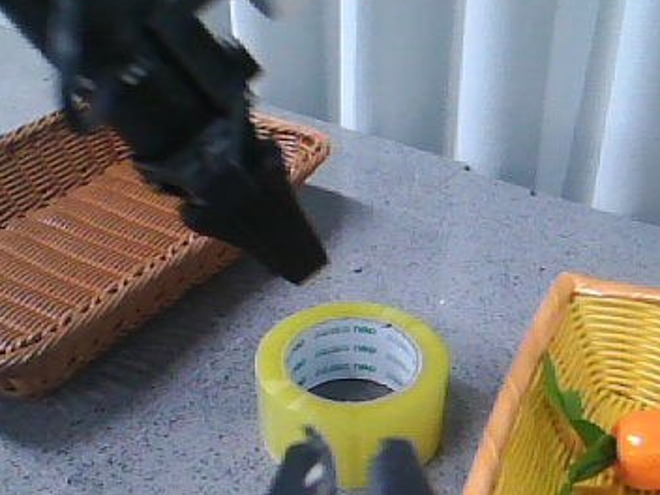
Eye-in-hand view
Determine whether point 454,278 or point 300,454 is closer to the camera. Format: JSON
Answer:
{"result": "point 300,454"}
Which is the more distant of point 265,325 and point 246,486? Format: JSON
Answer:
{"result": "point 265,325"}
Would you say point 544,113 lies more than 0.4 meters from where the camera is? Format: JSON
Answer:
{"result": true}
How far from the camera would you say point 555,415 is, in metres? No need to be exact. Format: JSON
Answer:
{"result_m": 0.50}
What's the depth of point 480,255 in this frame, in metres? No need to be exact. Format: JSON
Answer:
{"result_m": 0.70}
